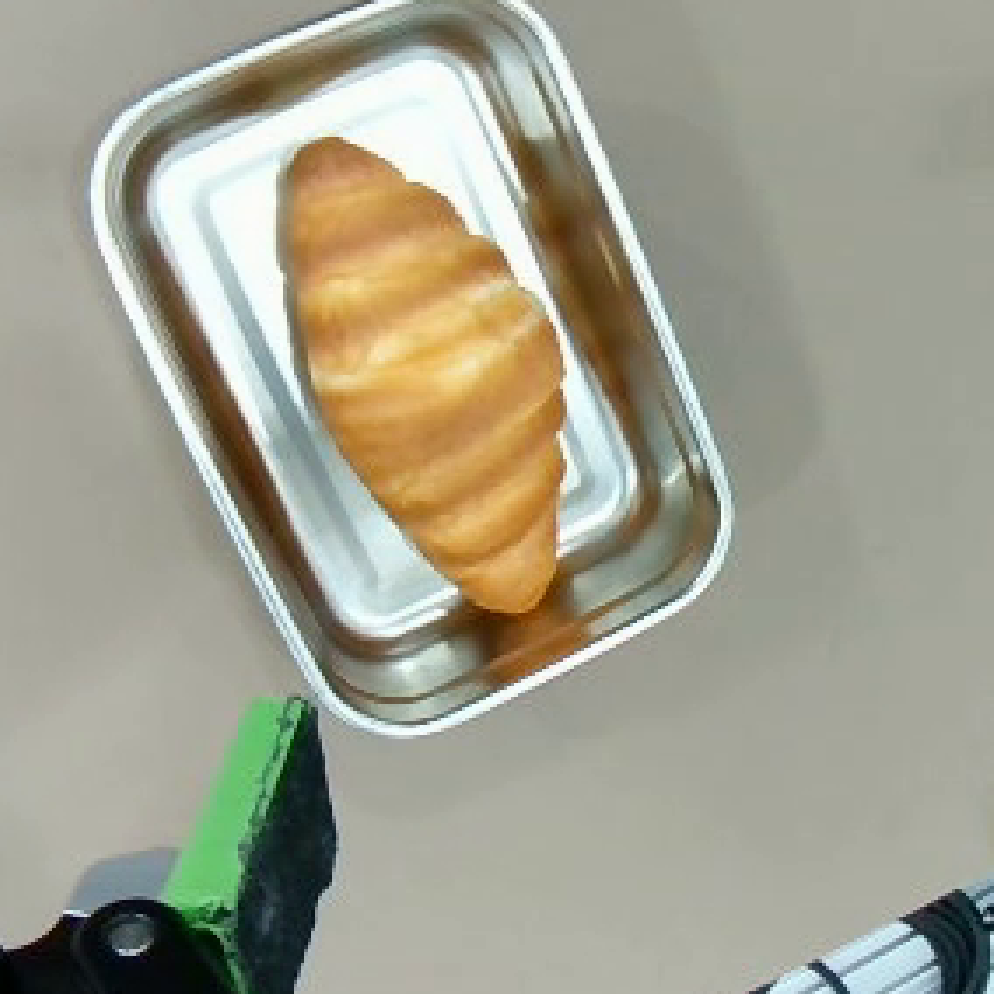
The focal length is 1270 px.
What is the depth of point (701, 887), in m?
0.43
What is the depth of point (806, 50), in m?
0.40
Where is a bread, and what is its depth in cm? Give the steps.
Pixel: (432, 355)
Endpoints: (288, 176), (555, 532)
Span in pixels = √((555 - 288)² + (532 - 176)²) = 445 px
Actual span ≈ 12.6 cm
Depth = focal length · actual span / span in pixels = 1270 · 12.6 / 445 = 36.0 cm
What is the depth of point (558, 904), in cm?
41.5
